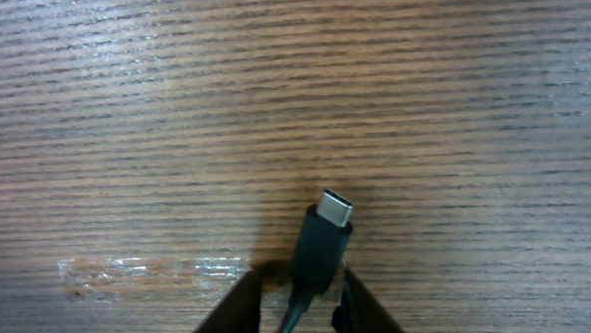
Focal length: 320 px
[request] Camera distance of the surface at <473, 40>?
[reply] 68 mm, roughly.
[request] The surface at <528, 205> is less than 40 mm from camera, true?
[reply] nope
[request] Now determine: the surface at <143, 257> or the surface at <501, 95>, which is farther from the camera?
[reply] The surface at <143, 257>.
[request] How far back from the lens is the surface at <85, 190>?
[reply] Estimated at 88 mm.
